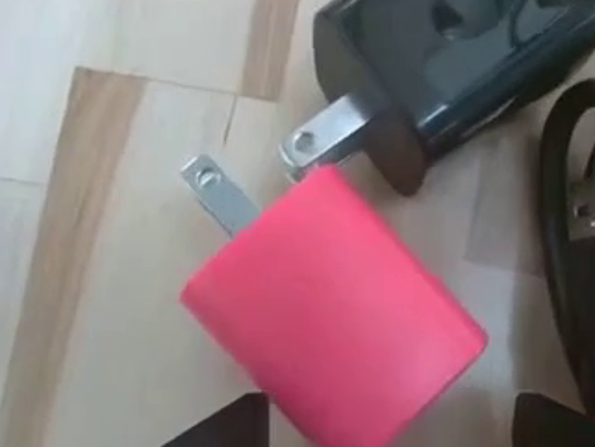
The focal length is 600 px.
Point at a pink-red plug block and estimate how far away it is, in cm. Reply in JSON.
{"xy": [336, 318], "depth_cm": 9.1}
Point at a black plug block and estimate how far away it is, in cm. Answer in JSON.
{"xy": [456, 49], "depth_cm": 9.4}
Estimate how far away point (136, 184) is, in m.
0.125
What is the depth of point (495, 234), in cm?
12.5
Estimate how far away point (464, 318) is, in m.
0.093
